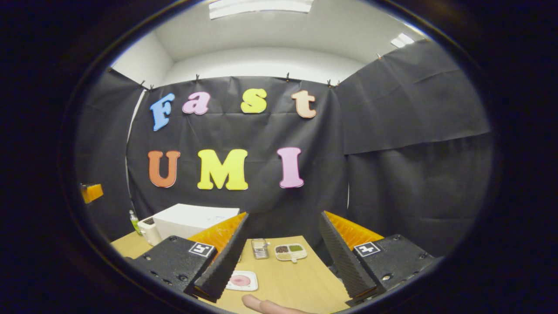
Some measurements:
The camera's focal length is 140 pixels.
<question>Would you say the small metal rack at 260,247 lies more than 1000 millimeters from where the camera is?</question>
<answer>no</answer>
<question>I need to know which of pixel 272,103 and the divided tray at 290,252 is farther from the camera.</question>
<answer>pixel 272,103</answer>
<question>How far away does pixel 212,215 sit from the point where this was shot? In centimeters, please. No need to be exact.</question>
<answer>67 centimeters</answer>
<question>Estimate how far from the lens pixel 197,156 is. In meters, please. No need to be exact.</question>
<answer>0.88 meters</answer>
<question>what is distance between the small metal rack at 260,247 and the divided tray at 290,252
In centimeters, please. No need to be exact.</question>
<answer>17 centimeters</answer>
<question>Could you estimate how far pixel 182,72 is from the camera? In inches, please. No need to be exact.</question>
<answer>35 inches</answer>
